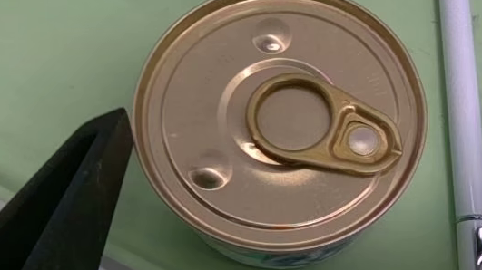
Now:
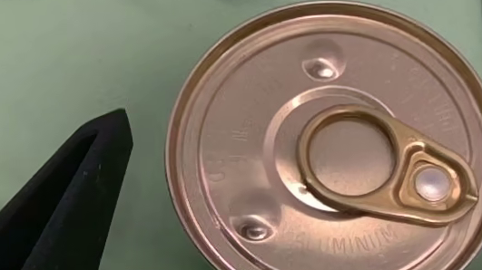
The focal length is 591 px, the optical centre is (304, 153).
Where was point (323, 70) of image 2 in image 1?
[271, 44]
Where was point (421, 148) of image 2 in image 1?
[353, 110]
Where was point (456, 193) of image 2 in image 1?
[383, 148]
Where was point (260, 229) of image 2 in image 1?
[213, 180]
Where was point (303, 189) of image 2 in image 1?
[251, 146]
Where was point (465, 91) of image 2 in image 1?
[395, 61]
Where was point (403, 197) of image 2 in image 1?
[337, 151]
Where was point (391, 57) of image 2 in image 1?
[332, 32]
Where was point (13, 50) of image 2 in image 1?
[8, 32]
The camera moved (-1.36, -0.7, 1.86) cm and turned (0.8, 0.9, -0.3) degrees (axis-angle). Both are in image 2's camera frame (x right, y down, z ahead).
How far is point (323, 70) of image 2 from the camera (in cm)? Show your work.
Same point in image 1: (271, 44)
Lens distortion: small
With the camera's turn undone = (271, 44) rotated by (-0.8, -0.9, 0.3) degrees = (262, 52)
Parallax in x = 262 - 323 = -61 px
Pixels from centre = 262 - 304 = -42 px
Depth = (focal length × move right - pixels from centre × move ahead) / parallax = (591 × (-1.36) - (-42) × 1.86) / (-61) = (-803.76 - (-78.12)) / (-61) = -725.64 / (-61) = 11.9 cm
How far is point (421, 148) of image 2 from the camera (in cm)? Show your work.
Same point in image 1: (353, 110)
Lens distortion: small
With the camera's turn undone = (353, 110) rotated by (-0.8, -0.9, 0.3) degrees = (344, 119)
Parallax in x = 344 - 421 = -77 px
Pixels from centre = 344 - 304 = 40 px
Depth = (focal length × move right - pixels from centre × move ahead) / parallax = (591 × (-1.36) - 40 × 1.86) / (-77) = (-803.76 - 74.4) / (-77) = -878.16 / (-77) = 11.4 cm
